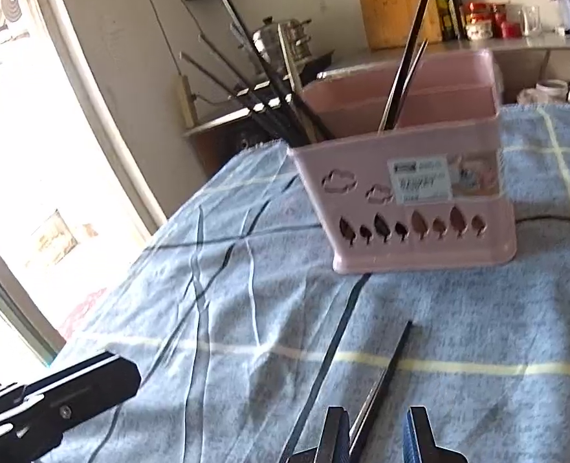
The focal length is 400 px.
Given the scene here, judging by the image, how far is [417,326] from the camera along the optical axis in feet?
0.780

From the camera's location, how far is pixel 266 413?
23.0 cm

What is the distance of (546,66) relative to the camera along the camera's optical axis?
1259 millimetres

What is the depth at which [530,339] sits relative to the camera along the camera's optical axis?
0.191m

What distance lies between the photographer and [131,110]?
145.1 centimetres

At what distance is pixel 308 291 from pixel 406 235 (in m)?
0.088

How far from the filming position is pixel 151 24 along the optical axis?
4.836 ft

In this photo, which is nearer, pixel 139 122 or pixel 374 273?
pixel 374 273

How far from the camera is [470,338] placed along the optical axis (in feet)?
0.696

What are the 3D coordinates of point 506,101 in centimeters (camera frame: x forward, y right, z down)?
(135.2, 82.5, -56.4)

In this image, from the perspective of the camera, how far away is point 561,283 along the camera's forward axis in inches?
8.27

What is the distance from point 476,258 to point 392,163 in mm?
93

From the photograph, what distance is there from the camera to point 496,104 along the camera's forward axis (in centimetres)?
22.7

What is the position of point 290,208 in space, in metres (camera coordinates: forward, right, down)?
(0.452, 0.006, -0.026)

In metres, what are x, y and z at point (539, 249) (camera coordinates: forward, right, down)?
(0.249, 0.184, 0.006)

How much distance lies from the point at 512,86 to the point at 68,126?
70.28 inches

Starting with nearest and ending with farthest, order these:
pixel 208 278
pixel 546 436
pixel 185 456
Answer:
1. pixel 546 436
2. pixel 185 456
3. pixel 208 278

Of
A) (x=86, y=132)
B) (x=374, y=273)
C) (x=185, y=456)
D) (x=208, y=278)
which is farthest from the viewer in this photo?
(x=86, y=132)

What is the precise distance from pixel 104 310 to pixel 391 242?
0.363m

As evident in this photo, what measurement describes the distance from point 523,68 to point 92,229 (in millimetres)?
3705

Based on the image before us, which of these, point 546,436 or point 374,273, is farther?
point 374,273

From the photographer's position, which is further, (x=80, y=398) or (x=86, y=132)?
(x=86, y=132)

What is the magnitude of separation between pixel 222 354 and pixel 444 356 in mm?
166
